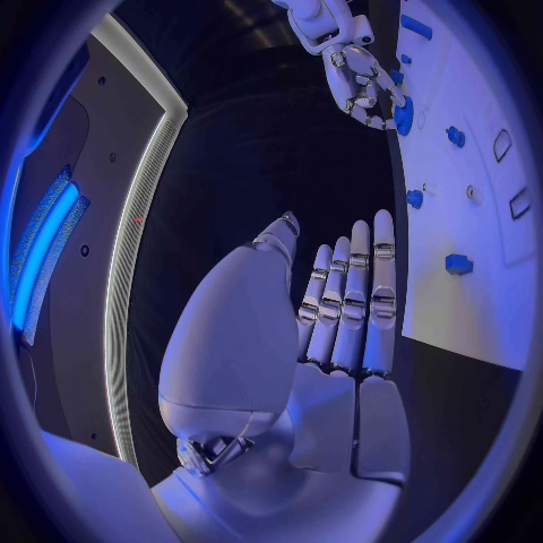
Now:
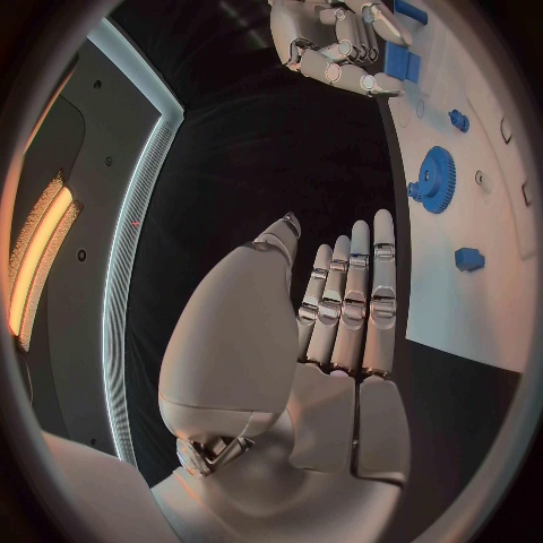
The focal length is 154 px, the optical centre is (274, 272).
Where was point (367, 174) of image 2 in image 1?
[368, 177]
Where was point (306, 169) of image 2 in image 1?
[308, 170]
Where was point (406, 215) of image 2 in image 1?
[405, 218]
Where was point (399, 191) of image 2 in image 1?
[398, 196]
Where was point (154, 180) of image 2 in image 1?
[157, 177]
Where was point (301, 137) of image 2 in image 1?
[304, 138]
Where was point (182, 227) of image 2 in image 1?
[185, 225]
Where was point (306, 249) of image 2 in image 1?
[304, 249]
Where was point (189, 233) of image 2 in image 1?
[192, 230]
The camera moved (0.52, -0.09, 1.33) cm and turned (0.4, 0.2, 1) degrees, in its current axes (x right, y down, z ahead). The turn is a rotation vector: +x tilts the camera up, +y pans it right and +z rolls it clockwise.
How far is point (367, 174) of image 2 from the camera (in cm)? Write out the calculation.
Match in image 1: (368, 177)
Lens distortion: too large to triangulate
Depth by eye ~ 54.0 cm
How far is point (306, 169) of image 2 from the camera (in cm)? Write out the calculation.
Match in image 1: (308, 170)
Lens distortion: too large to triangulate
Depth by eye ~ 62.0 cm
